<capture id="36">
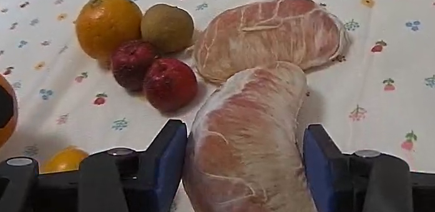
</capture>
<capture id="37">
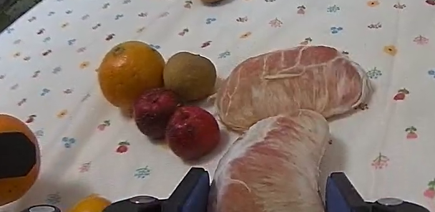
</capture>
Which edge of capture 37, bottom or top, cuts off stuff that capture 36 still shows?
Bottom.
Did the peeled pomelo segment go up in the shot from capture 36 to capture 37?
No.
